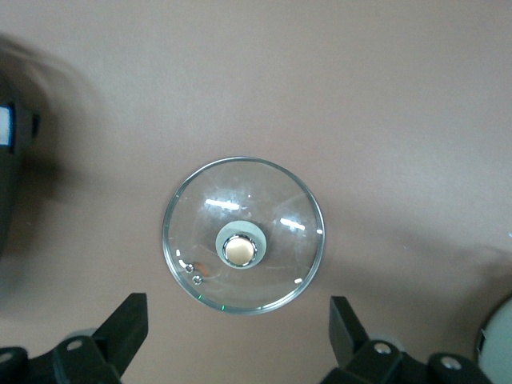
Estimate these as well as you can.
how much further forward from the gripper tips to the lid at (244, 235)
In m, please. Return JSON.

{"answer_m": 0.253}

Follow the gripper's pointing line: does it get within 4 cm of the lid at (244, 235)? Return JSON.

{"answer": true}

